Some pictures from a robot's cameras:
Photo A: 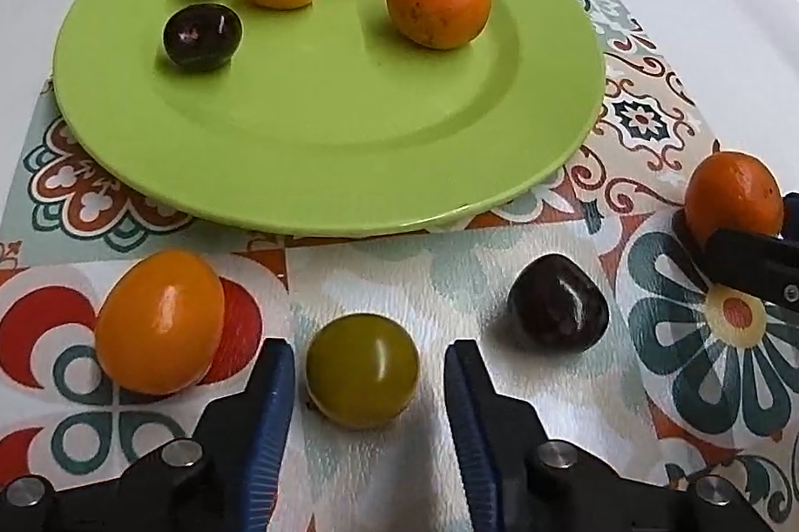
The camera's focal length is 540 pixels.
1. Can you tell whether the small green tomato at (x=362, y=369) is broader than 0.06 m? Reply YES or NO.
NO
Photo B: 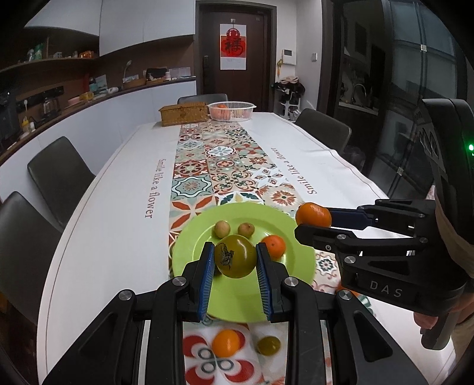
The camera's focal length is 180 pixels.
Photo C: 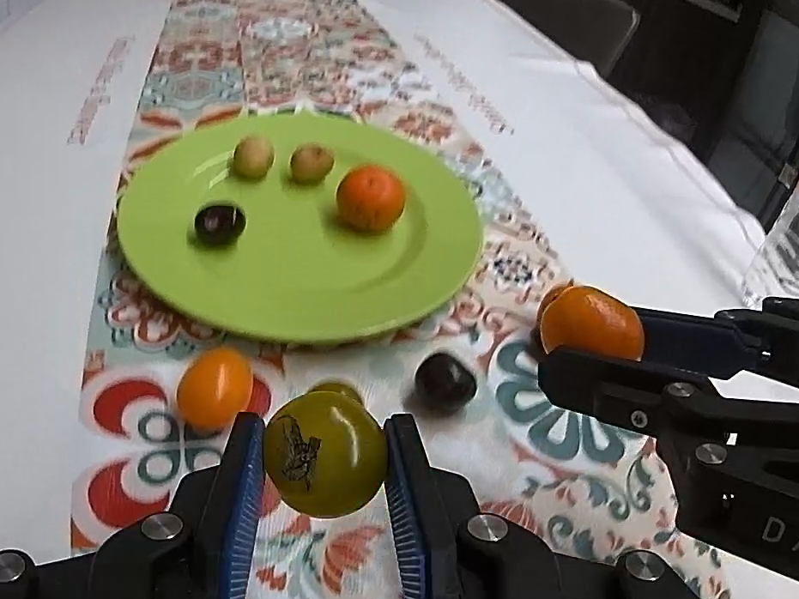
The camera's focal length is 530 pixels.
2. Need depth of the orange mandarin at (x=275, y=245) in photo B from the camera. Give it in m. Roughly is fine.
0.25 m.
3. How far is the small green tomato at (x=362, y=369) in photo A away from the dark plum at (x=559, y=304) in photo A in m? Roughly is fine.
Approximately 0.05 m.
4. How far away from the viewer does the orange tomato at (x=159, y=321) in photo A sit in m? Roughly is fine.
The depth is 0.11 m.
